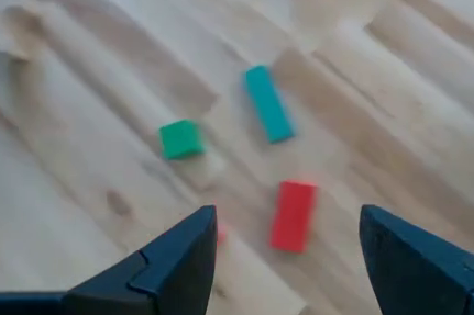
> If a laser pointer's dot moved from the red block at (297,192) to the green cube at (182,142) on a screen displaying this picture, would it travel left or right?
left
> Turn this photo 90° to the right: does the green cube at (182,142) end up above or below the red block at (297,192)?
above
